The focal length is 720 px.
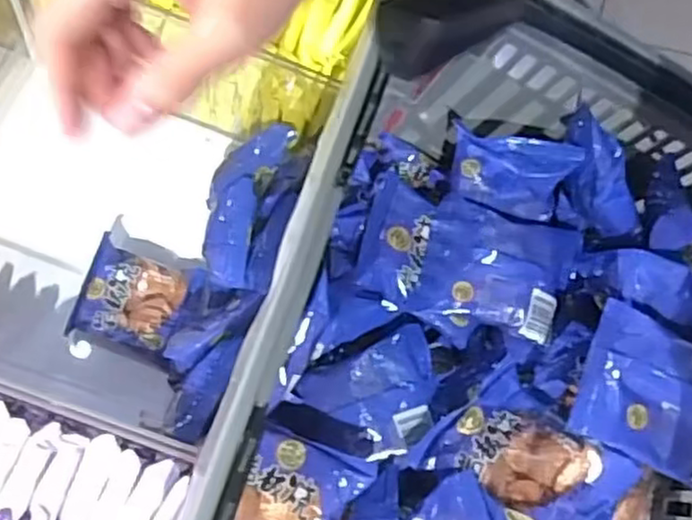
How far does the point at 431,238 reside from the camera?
1.617 ft

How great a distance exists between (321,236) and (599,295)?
21.8cm

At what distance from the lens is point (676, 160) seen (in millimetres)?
510

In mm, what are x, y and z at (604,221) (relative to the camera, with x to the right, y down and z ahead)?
(168, -25, 466)

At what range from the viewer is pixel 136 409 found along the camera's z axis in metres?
0.597

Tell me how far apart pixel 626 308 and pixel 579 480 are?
0.108 m

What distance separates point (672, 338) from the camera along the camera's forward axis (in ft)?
1.406

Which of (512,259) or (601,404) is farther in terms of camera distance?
(512,259)

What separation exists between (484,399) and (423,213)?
0.461 feet

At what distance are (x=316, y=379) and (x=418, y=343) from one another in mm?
72

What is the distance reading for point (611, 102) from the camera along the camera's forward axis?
48.1cm

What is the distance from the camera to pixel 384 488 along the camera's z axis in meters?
0.424

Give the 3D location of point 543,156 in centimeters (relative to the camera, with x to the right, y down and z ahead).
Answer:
(13.2, -6.9, 47.8)

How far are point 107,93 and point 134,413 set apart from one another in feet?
1.241

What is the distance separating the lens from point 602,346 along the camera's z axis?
1.396ft

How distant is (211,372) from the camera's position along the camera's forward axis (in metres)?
0.537

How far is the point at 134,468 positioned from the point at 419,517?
0.189m

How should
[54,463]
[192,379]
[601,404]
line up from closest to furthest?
[601,404]
[54,463]
[192,379]

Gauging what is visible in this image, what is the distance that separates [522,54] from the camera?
1.543 ft

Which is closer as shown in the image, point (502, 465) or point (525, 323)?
point (502, 465)

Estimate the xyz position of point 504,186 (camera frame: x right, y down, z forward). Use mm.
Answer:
(109, -51, 494)

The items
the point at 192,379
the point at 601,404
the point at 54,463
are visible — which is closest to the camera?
the point at 601,404

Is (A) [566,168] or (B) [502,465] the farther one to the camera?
(A) [566,168]
